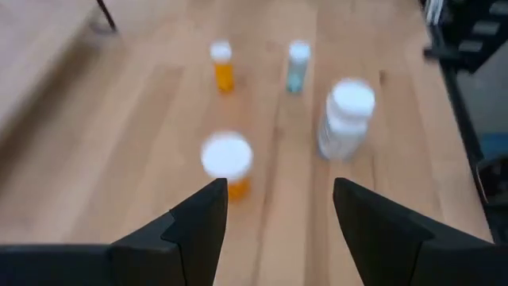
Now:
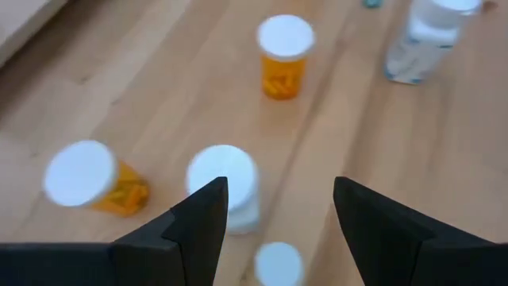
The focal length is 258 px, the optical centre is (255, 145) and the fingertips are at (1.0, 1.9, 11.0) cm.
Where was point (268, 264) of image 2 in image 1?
out of view
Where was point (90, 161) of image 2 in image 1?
out of view
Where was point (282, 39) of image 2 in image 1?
[225, 159]
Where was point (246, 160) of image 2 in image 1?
out of view
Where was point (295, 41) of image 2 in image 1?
[235, 160]
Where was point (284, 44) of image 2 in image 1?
[226, 163]
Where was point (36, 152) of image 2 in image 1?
out of view
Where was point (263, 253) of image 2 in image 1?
out of view
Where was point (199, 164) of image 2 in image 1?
out of view
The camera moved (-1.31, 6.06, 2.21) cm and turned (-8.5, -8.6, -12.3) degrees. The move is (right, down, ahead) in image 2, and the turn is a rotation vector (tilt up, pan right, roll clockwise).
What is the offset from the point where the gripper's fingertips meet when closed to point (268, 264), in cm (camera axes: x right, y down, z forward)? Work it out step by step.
Match in image 1: out of view, so can't triangulate
Depth by eye ≈ 14.2 cm
Right of the camera = (x - centre x) × depth / focal length = (268 - 255) × 14.2 / 258 = 0.7 cm
Down from the camera = (y - centre y) × depth / focal length = (264 - 145) × 14.2 / 258 = 6.5 cm
Offset = (right, down, depth) - fingertips = (0.7, 6.5, 14.2) - (1.0, 1.9, 11.0) = (-0.3, 4.6, 3.2) cm
Would the fingertips close on that exact spot? no
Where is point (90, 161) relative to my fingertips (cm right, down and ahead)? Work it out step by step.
Match in image 1: out of view, so can't triangulate
Depth by eye ≈ 16.6 cm
Right of the camera ≈ -10.8 cm
Down from the camera ≈ 1.0 cm
Offset = (right, down, depth) - fingertips = (-10.8, 1.0, 16.6) - (1.0, 1.9, 11.0) = (-11.8, -0.9, 5.6) cm
Would the fingertips close on that exact spot? no
